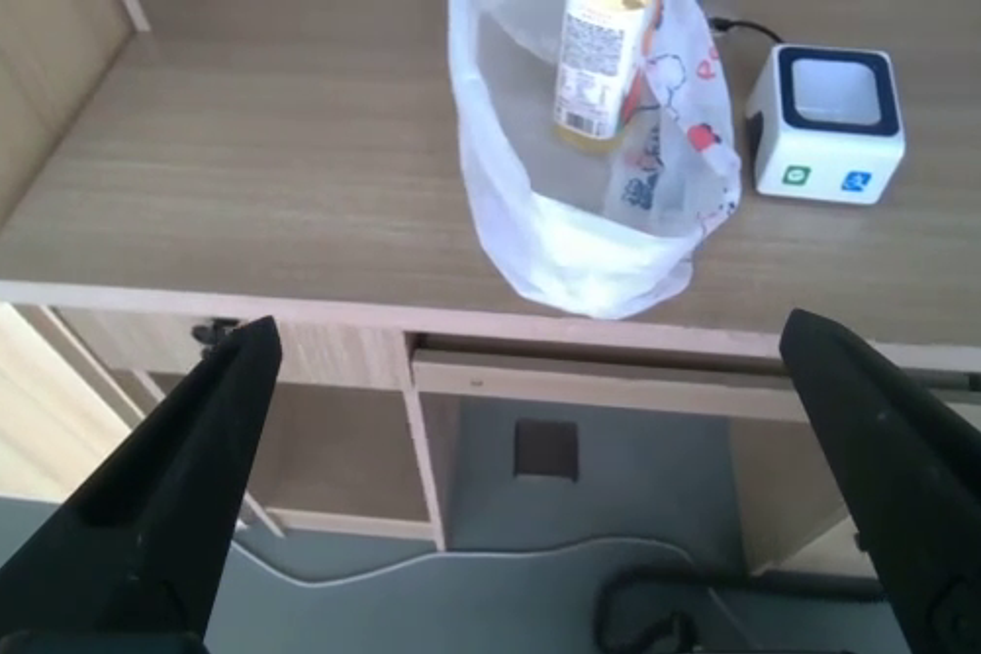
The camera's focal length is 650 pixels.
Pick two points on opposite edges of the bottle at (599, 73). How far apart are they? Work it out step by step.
True size ≈ 6.5 cm
Endpoints: (558, 69), (641, 78)
Size in the image = sqrt((641 - 558)^2 + (78 - 69)^2) = 83 px
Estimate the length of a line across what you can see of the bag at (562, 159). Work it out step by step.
True size ≈ 20.3 cm
Endpoints: (461, 159), (739, 159)
Size in the image = 739 - 461 = 278 px
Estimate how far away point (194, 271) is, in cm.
47.6
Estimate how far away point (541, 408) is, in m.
1.22
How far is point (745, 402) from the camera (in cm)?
56.2
